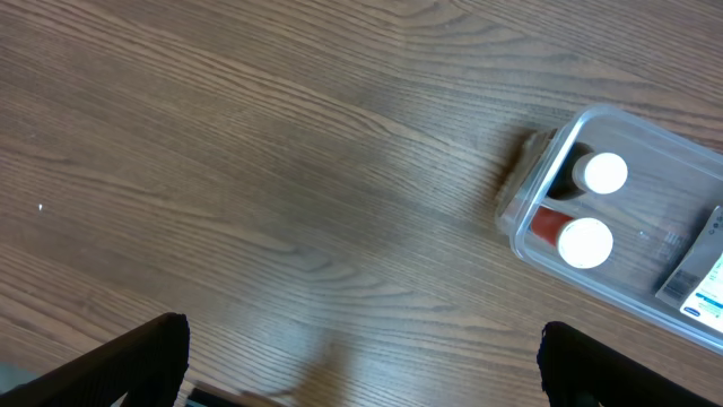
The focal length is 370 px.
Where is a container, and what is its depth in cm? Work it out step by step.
Position in the image: (656, 210)
Endpoints: (599, 298), (674, 134)
Size in pixels = √((674 - 599)² + (298 - 134)²) = 180 px
True size ≈ 16.9 cm
Distance from the camera = focal length · true size / size in pixels = 370 · 16.9 / 180 = 34.7 cm
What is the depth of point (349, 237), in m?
0.394
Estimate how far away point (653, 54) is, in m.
0.353
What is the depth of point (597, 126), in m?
0.361
